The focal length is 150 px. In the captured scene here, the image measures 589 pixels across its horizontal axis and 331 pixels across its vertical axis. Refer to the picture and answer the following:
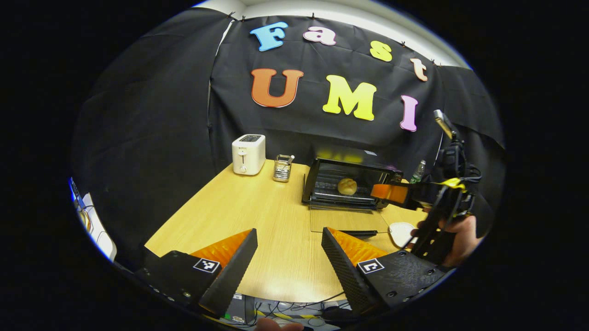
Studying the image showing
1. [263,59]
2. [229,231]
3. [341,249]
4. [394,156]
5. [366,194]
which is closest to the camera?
[341,249]

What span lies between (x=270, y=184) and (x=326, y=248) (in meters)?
0.50

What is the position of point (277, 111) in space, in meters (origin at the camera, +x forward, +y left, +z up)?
(0.818, 0.096, 0.393)

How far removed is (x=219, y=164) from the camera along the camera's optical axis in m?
0.94

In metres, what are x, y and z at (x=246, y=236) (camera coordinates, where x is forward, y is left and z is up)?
(0.125, 0.046, -0.075)

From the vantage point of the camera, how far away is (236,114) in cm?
78.9

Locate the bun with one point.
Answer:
(347, 186)

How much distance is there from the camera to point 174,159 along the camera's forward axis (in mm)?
593

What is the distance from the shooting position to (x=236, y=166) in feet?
2.02

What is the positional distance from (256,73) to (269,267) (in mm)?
1026

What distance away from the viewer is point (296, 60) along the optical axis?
68.2 cm

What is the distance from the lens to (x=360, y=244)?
10.0cm

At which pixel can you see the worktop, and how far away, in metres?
(257, 216), 0.427 metres

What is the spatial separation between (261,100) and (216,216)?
0.75 m

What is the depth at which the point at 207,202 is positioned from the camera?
432mm

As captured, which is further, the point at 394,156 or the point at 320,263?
the point at 394,156

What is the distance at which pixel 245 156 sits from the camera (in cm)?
59.1

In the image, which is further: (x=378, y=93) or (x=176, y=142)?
(x=378, y=93)

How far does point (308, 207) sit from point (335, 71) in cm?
90.7
